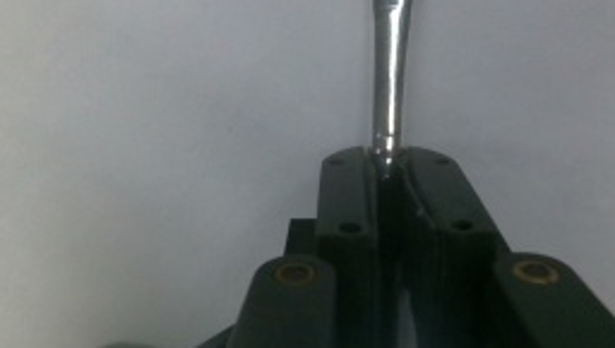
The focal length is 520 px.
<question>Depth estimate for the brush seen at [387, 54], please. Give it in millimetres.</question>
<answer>103 millimetres from the camera.</answer>
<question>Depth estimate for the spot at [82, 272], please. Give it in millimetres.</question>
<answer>114 millimetres from the camera.</answer>
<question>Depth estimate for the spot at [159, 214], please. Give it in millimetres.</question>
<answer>112 millimetres from the camera.</answer>
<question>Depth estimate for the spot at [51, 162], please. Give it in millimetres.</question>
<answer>113 millimetres from the camera.</answer>
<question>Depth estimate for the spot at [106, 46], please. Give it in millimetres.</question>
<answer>110 millimetres from the camera.</answer>
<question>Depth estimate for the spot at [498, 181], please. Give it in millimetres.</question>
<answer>103 millimetres from the camera.</answer>
